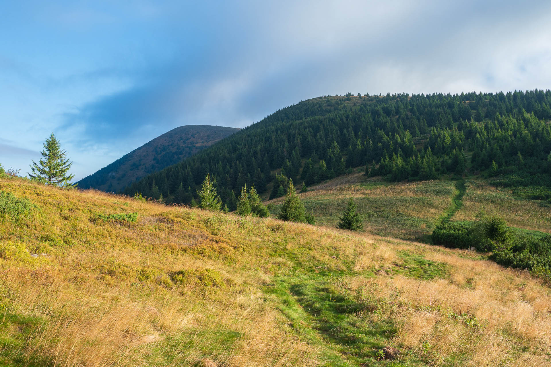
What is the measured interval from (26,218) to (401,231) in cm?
3454

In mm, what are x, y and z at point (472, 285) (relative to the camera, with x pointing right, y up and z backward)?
(8672, -4497, -10570)

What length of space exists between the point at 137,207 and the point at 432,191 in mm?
55173

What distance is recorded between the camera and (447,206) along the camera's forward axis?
136 feet

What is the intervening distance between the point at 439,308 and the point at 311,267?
5.35m

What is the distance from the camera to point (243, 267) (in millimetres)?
9938

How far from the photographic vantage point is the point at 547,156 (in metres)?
54.5

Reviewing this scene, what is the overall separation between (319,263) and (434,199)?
43086mm

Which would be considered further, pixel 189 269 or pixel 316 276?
pixel 316 276

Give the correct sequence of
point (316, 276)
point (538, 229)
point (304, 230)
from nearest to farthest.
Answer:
1. point (316, 276)
2. point (304, 230)
3. point (538, 229)

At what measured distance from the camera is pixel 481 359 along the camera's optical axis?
172 inches

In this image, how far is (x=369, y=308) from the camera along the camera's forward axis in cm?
682

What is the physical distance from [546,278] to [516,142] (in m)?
76.1

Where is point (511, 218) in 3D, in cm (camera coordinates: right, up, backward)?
(3476, -522, -3531)

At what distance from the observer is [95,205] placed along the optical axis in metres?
13.3

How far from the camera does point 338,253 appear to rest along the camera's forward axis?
13.5 meters

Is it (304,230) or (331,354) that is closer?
(331,354)

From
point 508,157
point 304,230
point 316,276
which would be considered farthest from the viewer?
point 508,157

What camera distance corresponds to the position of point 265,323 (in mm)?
5367

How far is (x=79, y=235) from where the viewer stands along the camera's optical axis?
8.97 metres

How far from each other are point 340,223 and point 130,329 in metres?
28.6

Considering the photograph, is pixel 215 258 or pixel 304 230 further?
pixel 304 230

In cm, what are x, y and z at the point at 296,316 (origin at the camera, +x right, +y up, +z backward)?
(56, -359, -647)
